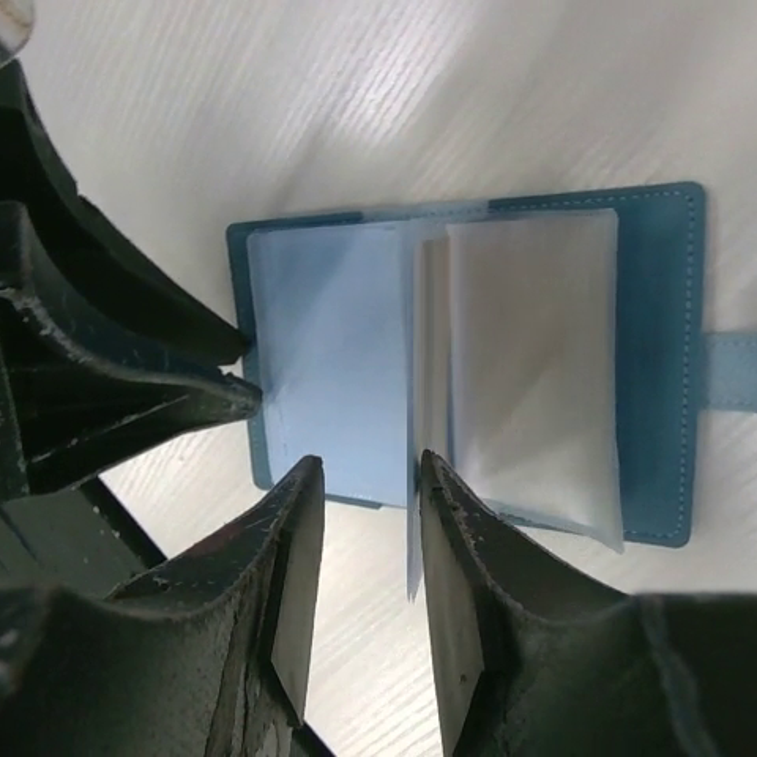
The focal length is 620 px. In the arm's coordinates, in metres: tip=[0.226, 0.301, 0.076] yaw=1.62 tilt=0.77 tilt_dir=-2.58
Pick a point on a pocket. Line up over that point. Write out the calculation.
Pocket: at (530, 361)
Going straight down, the gripper lands at: (453, 410)
Error right in the image: about 0.024 m
Error up in the image: about 0.018 m
Image right, in the arm's axes = (cos(yaw), sin(yaw)) = (cos(1.62), sin(1.62)) = (-0.049, 0.999)
Image up, in the arm's axes = (-sin(yaw), cos(yaw)) = (-0.999, -0.049)
Move = error right * image right + error up * image up = 0.024 * (-0.049, 0.999) + 0.018 * (-0.999, -0.049) = (-0.019, 0.023) m
Goal = tip + move = (0.226, 0.301) + (-0.019, 0.023) = (0.207, 0.324) m
Distance to move = sqrt((-0.019)^2 + 0.023^2) = 0.030 m
Lined up already (within 0.02 m)? 0.030 >= 0.02, so no
